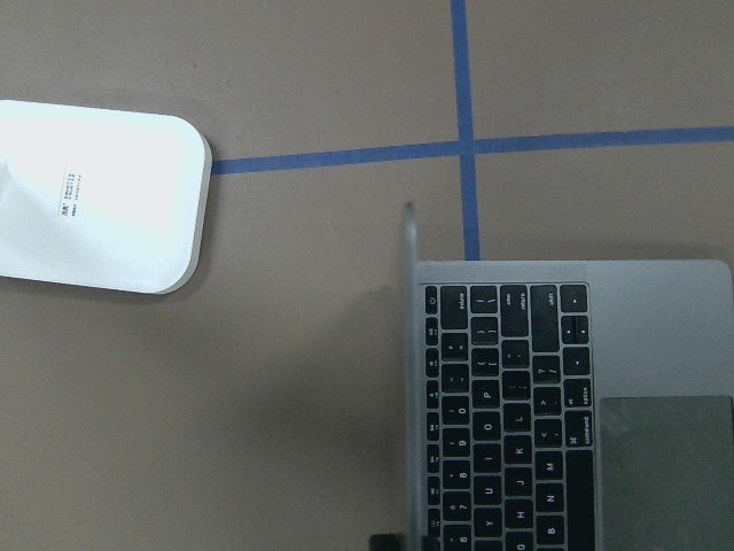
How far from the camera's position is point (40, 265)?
0.36 m

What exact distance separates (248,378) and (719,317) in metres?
0.30

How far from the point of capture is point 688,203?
345mm

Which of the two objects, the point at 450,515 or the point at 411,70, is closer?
the point at 450,515

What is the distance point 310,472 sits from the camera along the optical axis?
348 mm

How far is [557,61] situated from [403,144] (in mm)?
117

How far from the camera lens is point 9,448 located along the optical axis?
36.2 centimetres

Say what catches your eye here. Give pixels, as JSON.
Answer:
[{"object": "lid", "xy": [410, 379]}]

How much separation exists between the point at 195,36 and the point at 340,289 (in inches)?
8.16

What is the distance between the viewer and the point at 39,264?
362 millimetres

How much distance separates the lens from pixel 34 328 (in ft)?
1.20

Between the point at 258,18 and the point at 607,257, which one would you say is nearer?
the point at 607,257

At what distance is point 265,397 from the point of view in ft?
1.16

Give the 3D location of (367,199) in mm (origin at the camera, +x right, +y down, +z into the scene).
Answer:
(0, -53, 359)

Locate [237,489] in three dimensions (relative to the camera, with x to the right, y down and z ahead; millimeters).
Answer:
(-85, 139, 350)

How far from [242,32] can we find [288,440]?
282 millimetres

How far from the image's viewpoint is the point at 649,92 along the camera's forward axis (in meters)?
0.35
